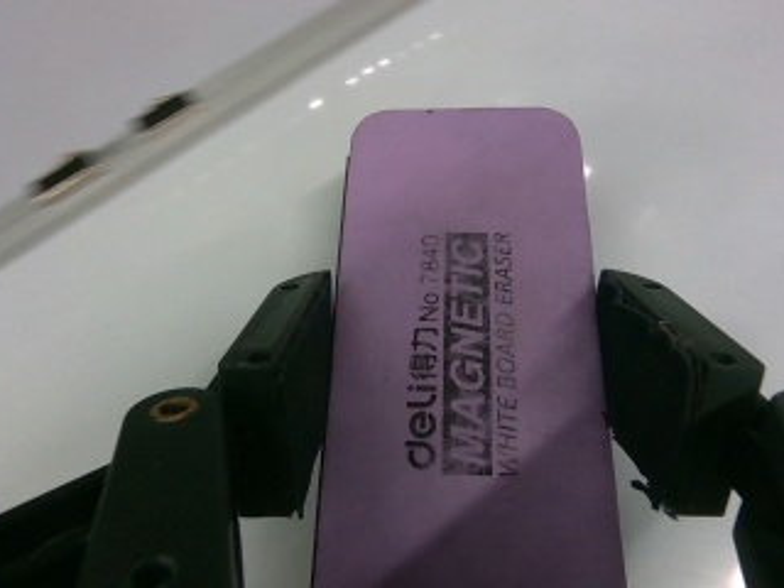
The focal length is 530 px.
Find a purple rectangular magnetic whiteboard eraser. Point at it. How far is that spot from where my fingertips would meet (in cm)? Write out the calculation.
Where the fingertips would meet: pixel (459, 329), depth ~ 11.4 cm
Purple rectangular magnetic whiteboard eraser: pixel (469, 488), depth ~ 8.0 cm
Forward = object depth - fingertip depth = 8.0 - 11.4 = -3.4 cm
Right of the fingertips ~ -0.1 cm
Down from the fingertips ~ 2.2 cm
Straight-line distance = sqrt(forward**2 + right**2 + down**2) = sqrt((-3.4)**2 + (-0.1)**2 + 2.2**2) = 4.1 cm
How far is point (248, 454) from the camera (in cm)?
7.2
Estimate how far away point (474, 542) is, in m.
0.077
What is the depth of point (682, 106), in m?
0.149
